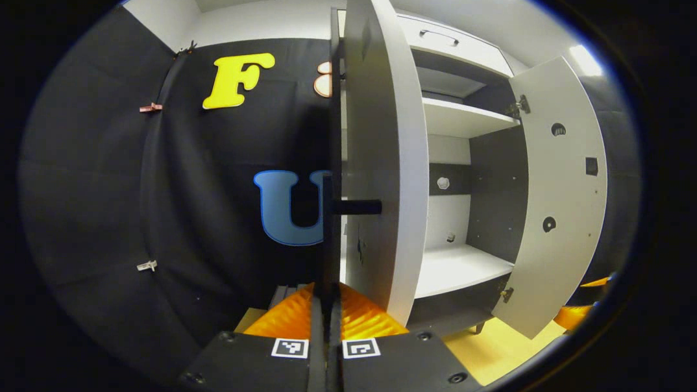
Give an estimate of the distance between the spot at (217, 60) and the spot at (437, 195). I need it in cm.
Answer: 108.2 cm.
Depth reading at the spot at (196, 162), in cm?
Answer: 59.9 cm.
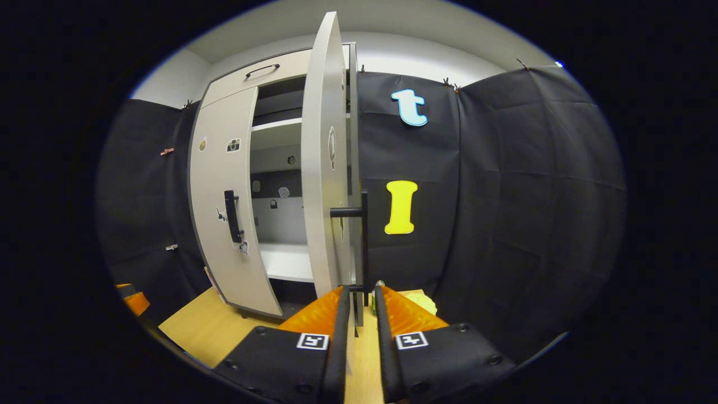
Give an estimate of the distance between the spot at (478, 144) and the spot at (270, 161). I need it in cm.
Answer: 97.5 cm.
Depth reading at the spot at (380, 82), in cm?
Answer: 66.9 cm.
